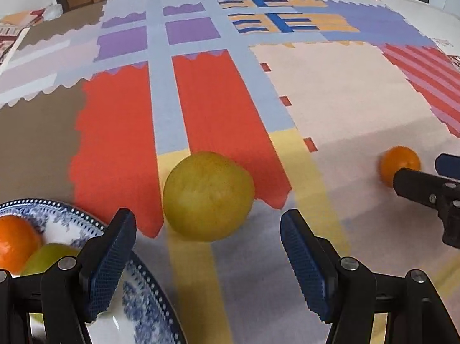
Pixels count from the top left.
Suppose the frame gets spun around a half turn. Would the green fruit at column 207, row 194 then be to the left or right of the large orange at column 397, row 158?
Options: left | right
right
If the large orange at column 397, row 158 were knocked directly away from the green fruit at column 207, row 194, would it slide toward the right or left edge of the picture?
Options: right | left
right
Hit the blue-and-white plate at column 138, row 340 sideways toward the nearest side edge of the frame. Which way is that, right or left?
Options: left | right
left
